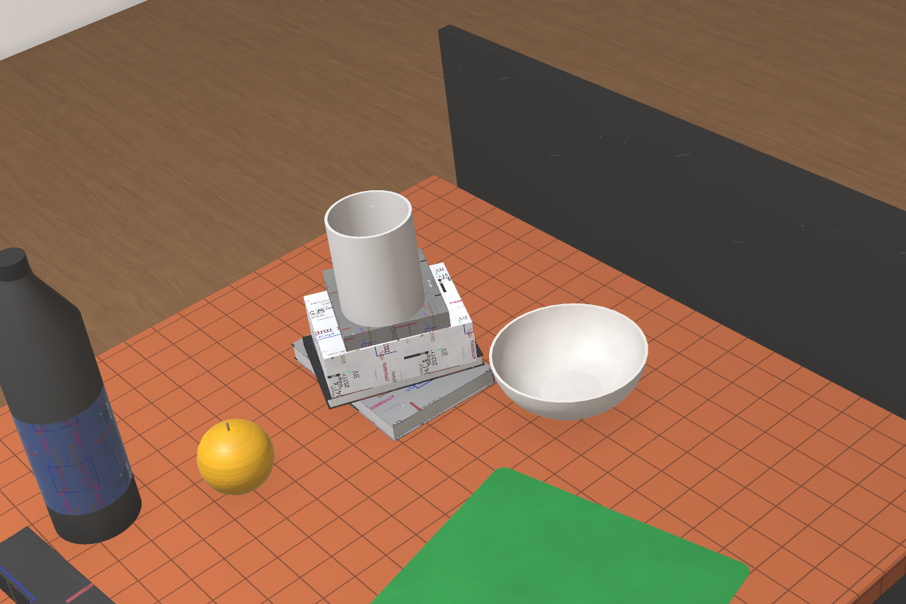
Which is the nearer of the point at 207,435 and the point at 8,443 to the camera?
the point at 207,435

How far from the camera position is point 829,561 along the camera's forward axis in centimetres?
128.7

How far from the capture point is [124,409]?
157.1 centimetres

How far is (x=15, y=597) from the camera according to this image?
1.34 meters

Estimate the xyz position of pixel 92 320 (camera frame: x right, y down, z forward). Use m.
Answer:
(-0.797, 0.041, 3.194)

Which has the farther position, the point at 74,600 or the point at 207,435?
the point at 207,435

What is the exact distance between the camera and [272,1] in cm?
448.0

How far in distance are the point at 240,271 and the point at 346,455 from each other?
1866mm

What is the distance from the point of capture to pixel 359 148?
3684 mm

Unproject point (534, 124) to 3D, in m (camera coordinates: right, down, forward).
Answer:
(0.098, -0.215, 1.753)

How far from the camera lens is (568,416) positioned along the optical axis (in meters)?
1.44

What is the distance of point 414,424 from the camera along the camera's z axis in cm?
149.1

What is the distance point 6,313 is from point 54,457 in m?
0.15

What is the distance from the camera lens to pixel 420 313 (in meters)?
1.47

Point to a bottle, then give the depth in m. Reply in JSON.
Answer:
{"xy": [62, 408], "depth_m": 1.311}

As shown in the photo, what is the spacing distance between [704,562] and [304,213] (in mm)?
2276

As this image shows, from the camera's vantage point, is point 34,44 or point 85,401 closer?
point 85,401

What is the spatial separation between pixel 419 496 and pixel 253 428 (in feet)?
0.58
